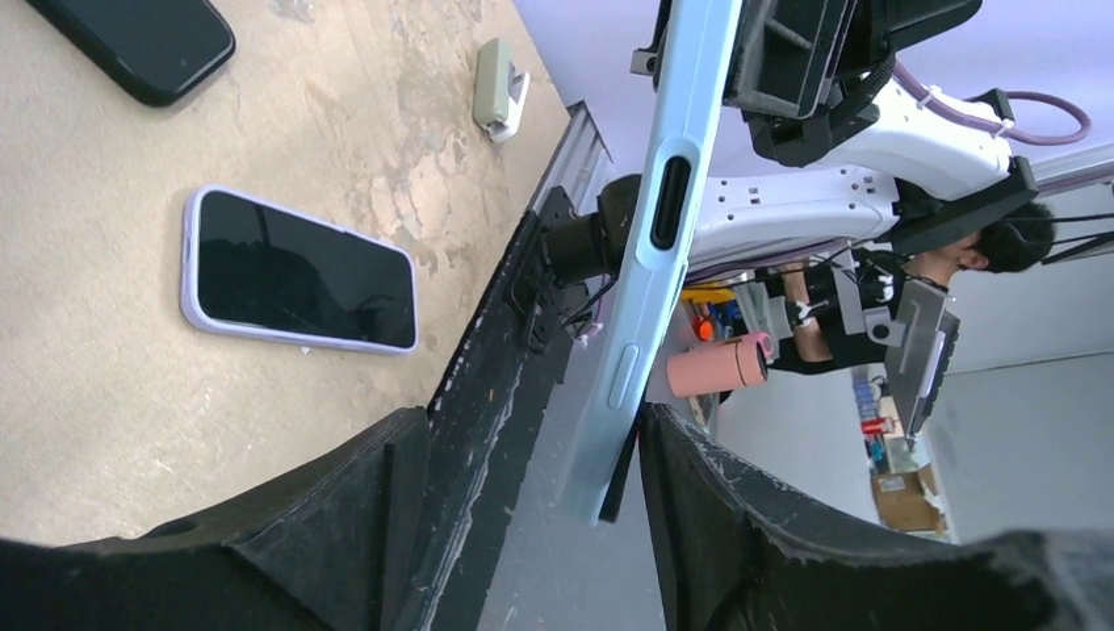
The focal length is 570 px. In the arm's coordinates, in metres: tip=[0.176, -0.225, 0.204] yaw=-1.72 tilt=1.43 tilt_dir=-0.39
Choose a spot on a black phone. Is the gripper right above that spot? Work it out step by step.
Black phone: at (160, 42)
Spot straight below the gripper: (155, 486)
Offset right in the image ≈ -0.066 m
Offset up in the image ≈ 0.198 m
Image right, in the arm's axes = (cos(yaw), sin(yaw)) = (cos(-1.72), sin(-1.72)) = (-0.149, -0.989)
Image up, in the arm's axes = (-sin(yaw), cos(yaw)) = (0.989, -0.149)
Move = offset right × image right + offset up × image up = -0.066 × (-0.149, -0.989) + 0.198 × (0.989, -0.149) = (0.206, 0.036) m
New position = tip + move = (0.176, -0.225) + (0.206, 0.036) = (0.382, -0.189) m
Length of the move = √(0.206² + 0.036²) = 0.209 m
Lined up (within 0.02 m)? 0.209 ≥ 0.02, so no
